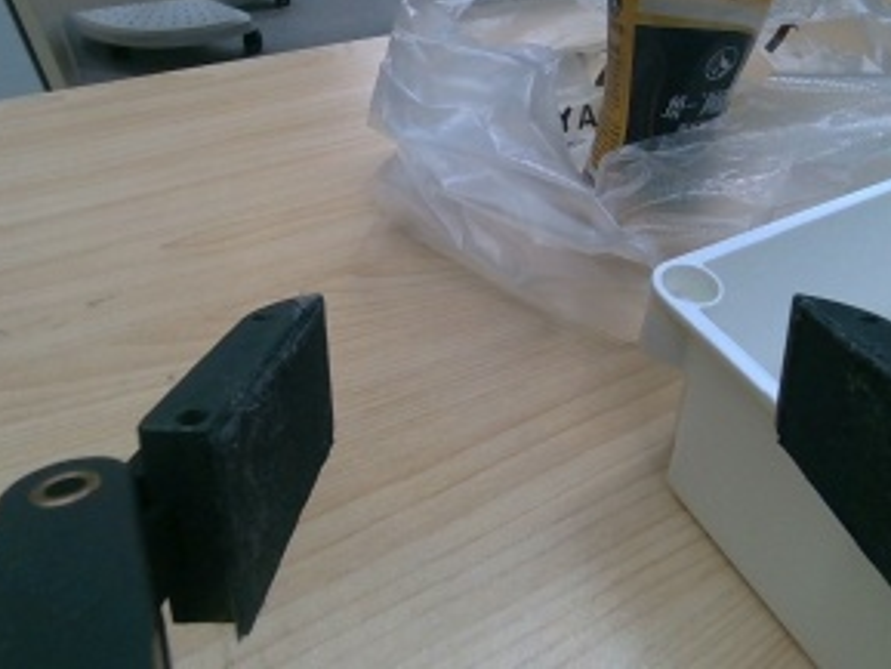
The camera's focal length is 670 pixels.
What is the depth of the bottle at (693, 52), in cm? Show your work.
Real size ~ 4.9 cm
Opposite edges: (609, 43), (744, 58)
Apparent size = sqrt((744 - 609)**2 + (58 - 43)**2) = 136 px
Depth = focal length * real size / apparent size = 670 * 4.9 / 136 = 24.1 cm
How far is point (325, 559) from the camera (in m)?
0.201
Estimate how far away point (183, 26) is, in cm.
164.5
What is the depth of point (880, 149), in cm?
21.4
